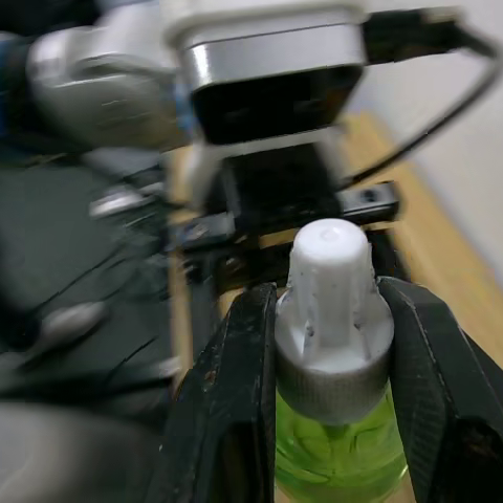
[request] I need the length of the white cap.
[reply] 0.043 m
